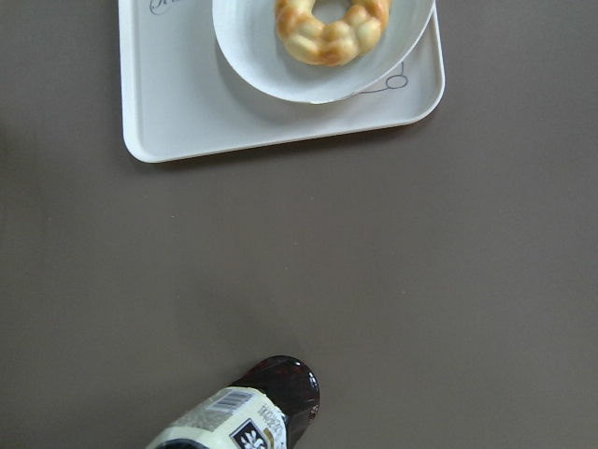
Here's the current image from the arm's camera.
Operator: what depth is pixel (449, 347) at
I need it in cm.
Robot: Its depth is about 35.0 centimetres.
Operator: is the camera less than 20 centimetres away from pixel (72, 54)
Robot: No
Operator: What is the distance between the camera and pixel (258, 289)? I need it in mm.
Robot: It's roughly 395 millimetres from the lens.
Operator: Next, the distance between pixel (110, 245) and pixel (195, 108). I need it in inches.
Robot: I'd say 6.4 inches.
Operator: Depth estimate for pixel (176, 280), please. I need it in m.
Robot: Pixel (176, 280) sits about 0.416 metres away.
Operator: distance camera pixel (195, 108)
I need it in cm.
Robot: Depth: 42.5 centimetres.
